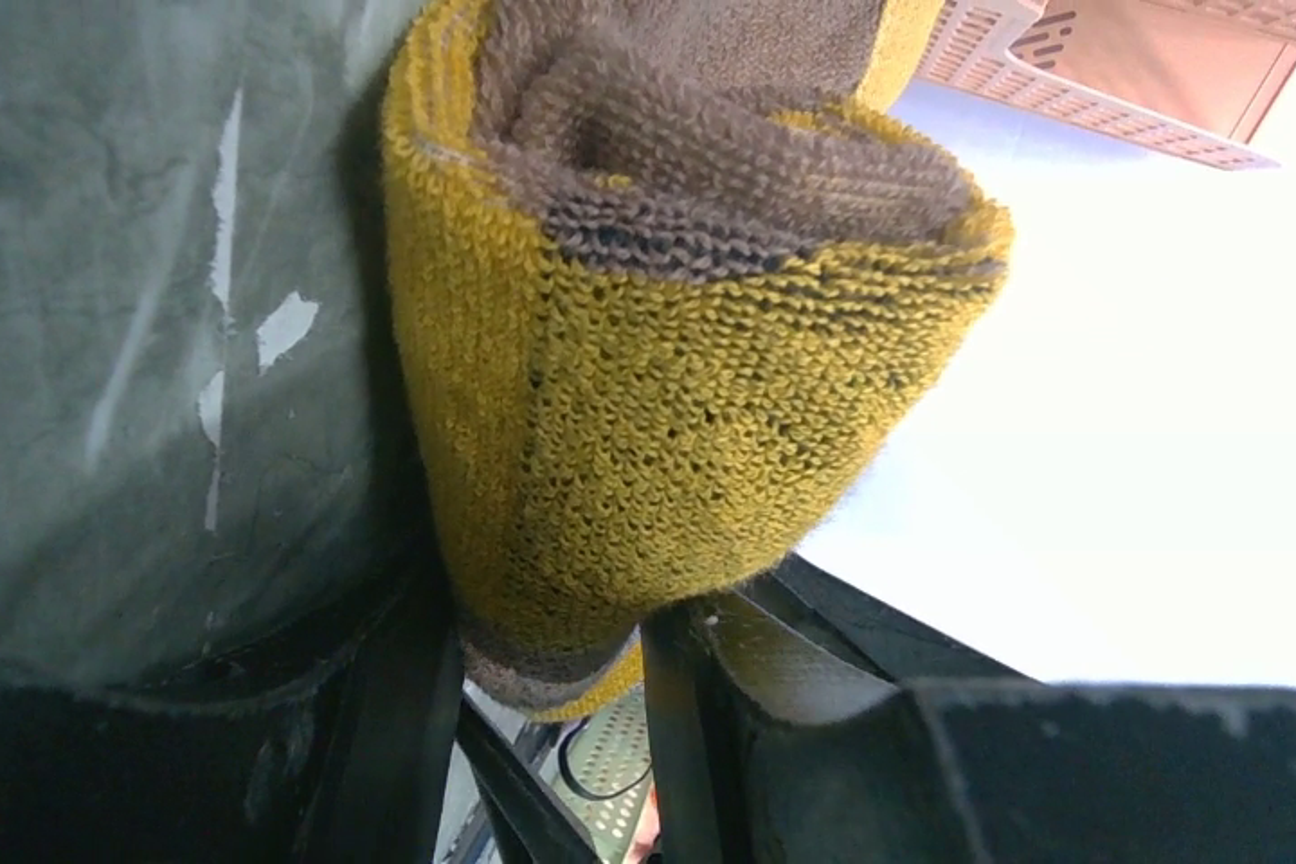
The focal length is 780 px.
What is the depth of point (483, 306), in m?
0.067
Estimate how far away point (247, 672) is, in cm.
7.4
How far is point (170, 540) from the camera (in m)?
0.072
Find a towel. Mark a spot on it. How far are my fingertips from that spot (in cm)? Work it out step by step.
Where the fingertips would meet: at (550, 528), depth: about 14.9 cm
Towel: at (699, 256), depth: about 6.2 cm
Ahead = object depth - fingertip depth = 6.2 - 14.9 = -8.7 cm
Right of the fingertips: about 1.5 cm
Down from the fingertips: about -3.2 cm
Distance = sqrt(ahead^2 + right^2 + down^2) = sqrt((-8.7)^2 + 1.5^2 + (-3.2)^2) = 9.4 cm
